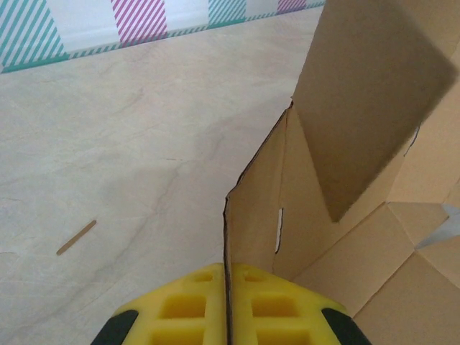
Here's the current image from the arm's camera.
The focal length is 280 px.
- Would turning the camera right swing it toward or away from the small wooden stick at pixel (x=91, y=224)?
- Away from
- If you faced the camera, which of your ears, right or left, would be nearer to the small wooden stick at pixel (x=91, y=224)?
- Right
